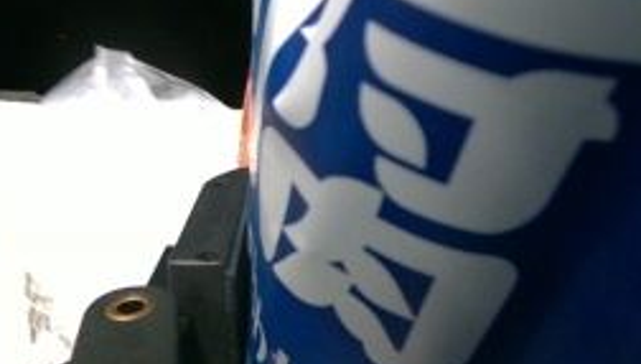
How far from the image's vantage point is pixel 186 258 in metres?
0.076

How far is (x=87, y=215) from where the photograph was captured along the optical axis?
39.4 centimetres

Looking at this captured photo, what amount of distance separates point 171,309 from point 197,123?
13.70 inches

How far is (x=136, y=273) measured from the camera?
14.74 inches

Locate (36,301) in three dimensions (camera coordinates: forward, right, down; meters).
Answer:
(0.335, -0.173, 0.073)

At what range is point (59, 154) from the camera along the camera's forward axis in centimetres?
34.3

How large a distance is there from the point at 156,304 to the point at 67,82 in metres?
0.348

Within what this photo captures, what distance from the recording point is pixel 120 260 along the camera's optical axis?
0.379m

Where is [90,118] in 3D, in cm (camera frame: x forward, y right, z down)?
(35.7, -15.1, -4.2)

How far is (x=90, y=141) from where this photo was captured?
35.6 cm

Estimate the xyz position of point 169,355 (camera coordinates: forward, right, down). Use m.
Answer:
(0.063, -0.017, 0.020)

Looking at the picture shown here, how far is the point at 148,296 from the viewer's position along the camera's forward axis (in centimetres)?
7.2

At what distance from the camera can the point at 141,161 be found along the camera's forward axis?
397 millimetres

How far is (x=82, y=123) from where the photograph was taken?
35.4 centimetres
